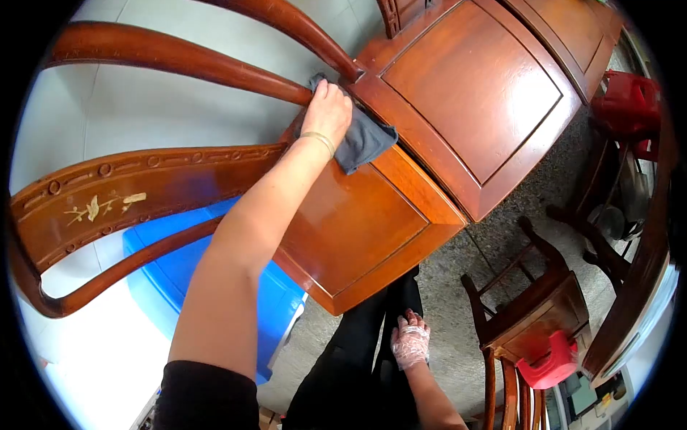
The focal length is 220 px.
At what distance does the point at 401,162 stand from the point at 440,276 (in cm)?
74.8

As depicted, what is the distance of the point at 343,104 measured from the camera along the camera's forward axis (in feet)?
1.09

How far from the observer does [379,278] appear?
1.611ft

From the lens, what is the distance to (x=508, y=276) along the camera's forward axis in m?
0.83

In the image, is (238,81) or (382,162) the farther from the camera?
(382,162)

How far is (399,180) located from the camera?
1.300ft

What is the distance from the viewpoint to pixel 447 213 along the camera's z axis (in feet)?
1.29

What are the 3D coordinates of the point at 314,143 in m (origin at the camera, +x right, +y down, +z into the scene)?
(-0.041, -0.098, 0.294)

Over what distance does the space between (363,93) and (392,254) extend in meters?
0.33

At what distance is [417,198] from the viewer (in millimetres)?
399

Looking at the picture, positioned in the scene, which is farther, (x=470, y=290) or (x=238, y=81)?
(x=470, y=290)

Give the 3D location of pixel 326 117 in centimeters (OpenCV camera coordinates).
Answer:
(-2.7, -14.8, 31.5)

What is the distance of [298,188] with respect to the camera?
26.6cm

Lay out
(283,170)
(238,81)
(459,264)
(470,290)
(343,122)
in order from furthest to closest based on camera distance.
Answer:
(459,264), (470,290), (343,122), (283,170), (238,81)

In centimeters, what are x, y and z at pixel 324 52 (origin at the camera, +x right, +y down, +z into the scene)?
(-2.6, -21.6, 23.6)

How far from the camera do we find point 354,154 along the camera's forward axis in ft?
1.28

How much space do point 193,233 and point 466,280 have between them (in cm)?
103.5

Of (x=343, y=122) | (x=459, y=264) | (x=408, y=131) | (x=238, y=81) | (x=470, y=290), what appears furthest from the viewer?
(x=459, y=264)

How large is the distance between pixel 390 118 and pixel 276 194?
0.25 m

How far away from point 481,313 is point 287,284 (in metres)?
0.70

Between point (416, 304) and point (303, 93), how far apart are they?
2.145ft

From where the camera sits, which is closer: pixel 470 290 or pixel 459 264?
pixel 470 290

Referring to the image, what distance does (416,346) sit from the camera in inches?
16.76
